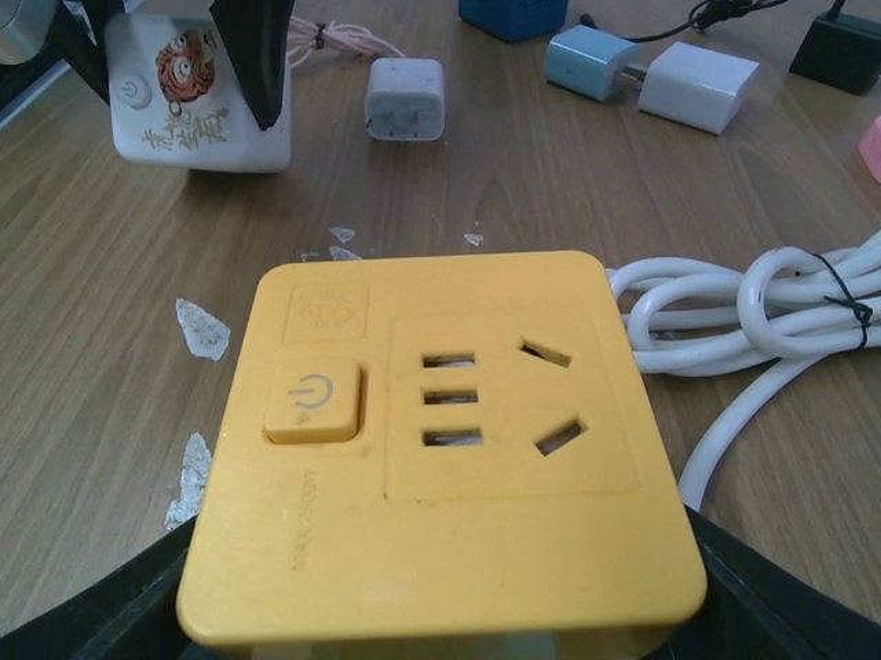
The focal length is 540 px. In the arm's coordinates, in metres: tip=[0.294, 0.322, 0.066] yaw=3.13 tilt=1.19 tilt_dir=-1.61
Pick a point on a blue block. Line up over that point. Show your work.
Blue block: at (512, 21)
Spot straight below the gripper: (445, 517)
Error right in the picture ≈ 0.053 m
Error up in the picture ≈ 0.377 m
Picture right, in the arm's axes = (cos(yaw), sin(yaw)) = (cos(3.13), sin(3.13)) = (-1.000, 0.012)
Picture up, in the arm's axes = (-sin(yaw), cos(yaw)) = (-0.012, -1.000)
Move = error right · picture right + error up · picture up = 0.053 · (-1.000, 0.012) + 0.377 · (-0.012, -1.000) = (-0.058, -0.376) m
Goal = tip + move = (0.294, 0.322) + (-0.058, -0.376) = (0.236, -0.054) m
Length of the move = √((-0.058)² + (-0.376)²) = 0.380 m
Lined up to begin with (within 0.02 m)? 0.380 ≥ 0.02, so no
